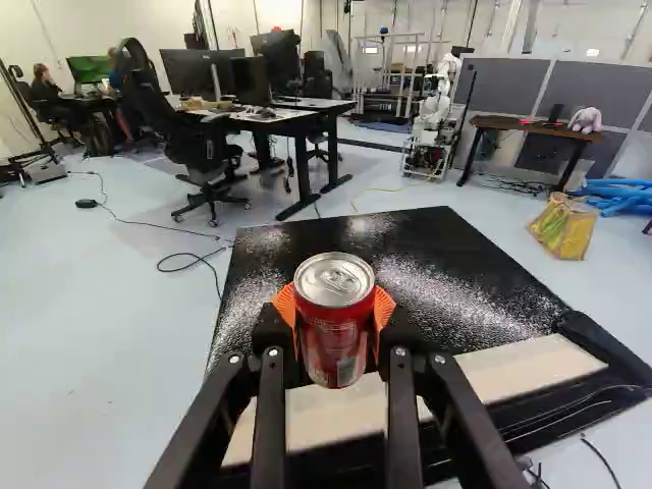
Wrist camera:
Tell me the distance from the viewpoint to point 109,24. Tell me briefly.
Looks like 3.74 meters.
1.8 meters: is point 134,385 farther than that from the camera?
No.
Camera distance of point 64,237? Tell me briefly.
About 1.88 meters.
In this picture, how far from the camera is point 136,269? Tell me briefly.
Maybe 1.57 meters.
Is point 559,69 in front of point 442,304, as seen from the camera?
No.
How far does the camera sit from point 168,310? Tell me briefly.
About 1.31 meters from the camera.
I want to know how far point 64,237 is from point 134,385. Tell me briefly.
Looks like 1.74 meters.
